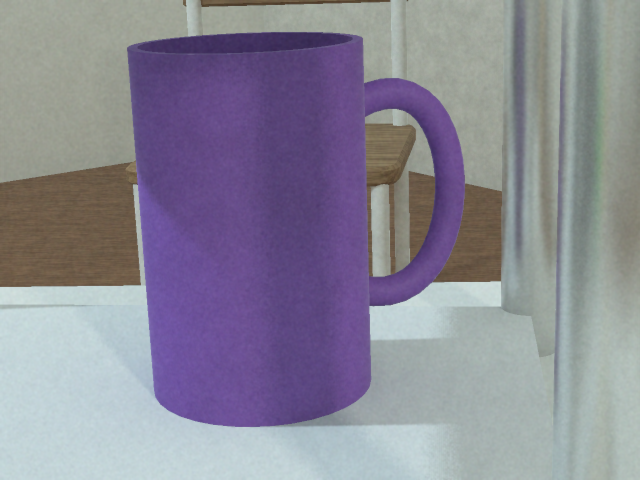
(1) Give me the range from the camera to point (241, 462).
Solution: 0.314 meters.
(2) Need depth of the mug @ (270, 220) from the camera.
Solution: 0.320 meters.
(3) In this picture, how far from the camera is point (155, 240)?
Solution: 0.336 meters.
